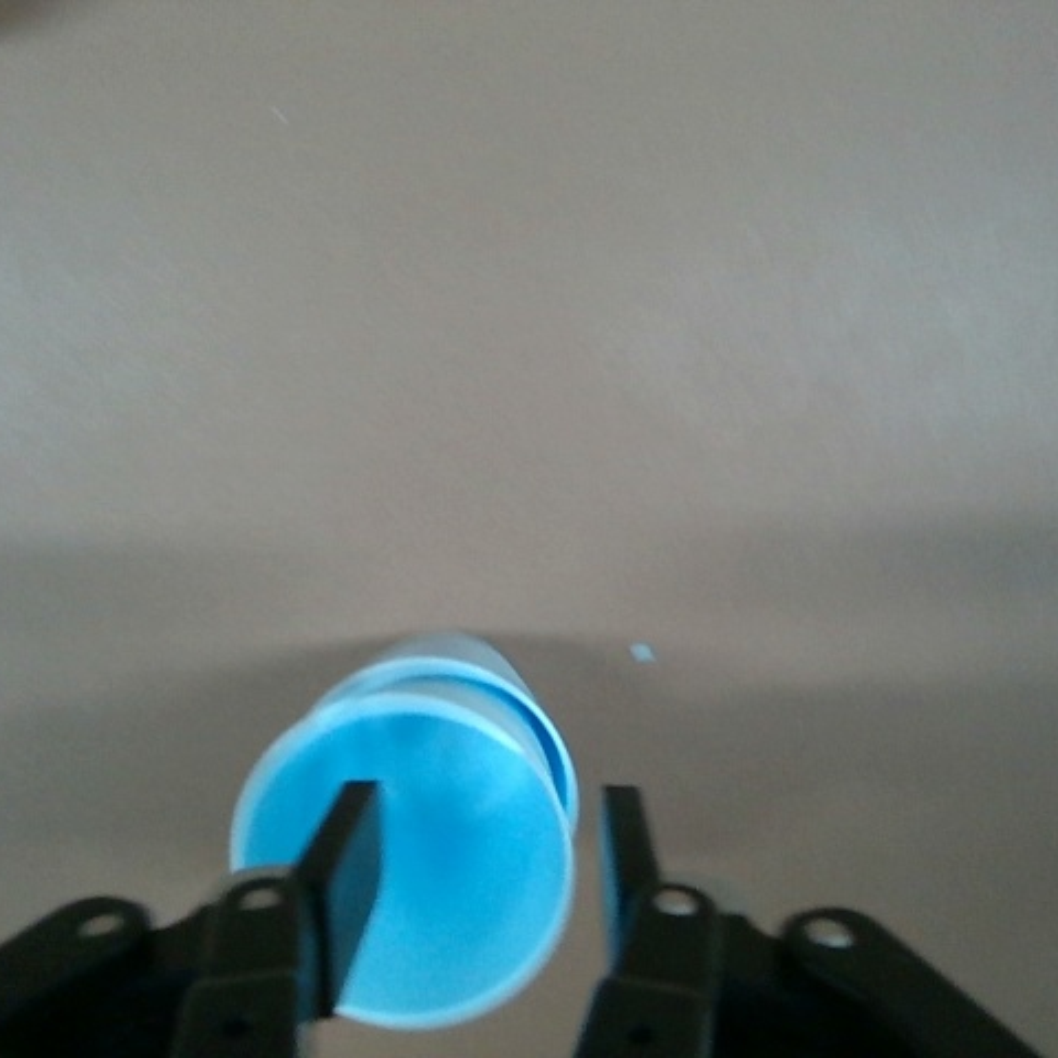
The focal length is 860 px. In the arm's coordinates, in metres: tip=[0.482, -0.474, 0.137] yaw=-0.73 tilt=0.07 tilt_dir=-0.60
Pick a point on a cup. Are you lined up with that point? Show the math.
Cup: at (439, 721)
Going straight down, the gripper lands at: (487, 727)
Offset right in the image ≈ -0.014 m
Offset up in the image ≈ 0.002 m
Image right, in the arm's axes = (cos(yaw), sin(yaw)) = (cos(-0.73), sin(-0.73)) = (0.745, -0.667)
Image up, in the arm's axes = (-sin(yaw), cos(yaw)) = (0.667, 0.745)
Move = offset right × image right + offset up × image up = -0.014 × (0.745, -0.667) + 0.002 × (0.667, 0.745) = (-0.009, 0.011) m
New position = tip + move = (0.482, -0.474) + (-0.009, 0.011) = (0.473, -0.463) m
Length of the move = √((-0.009)² + 0.011²) = 0.014 m
Lined up (within 0.02 m)? 0.014 < 0.02, so yes
